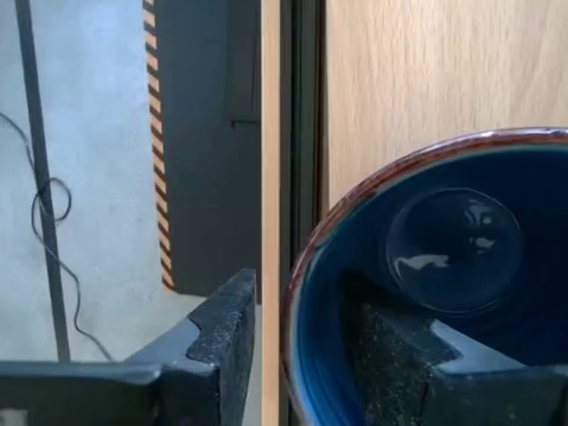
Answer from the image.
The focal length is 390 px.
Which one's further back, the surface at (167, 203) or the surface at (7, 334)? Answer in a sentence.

That would be the surface at (7, 334).

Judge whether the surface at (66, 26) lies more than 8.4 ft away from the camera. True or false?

false

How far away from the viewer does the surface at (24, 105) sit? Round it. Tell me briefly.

5 ft.

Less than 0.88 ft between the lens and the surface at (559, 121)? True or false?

true

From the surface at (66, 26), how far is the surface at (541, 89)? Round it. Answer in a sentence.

They're about 5 ft apart.

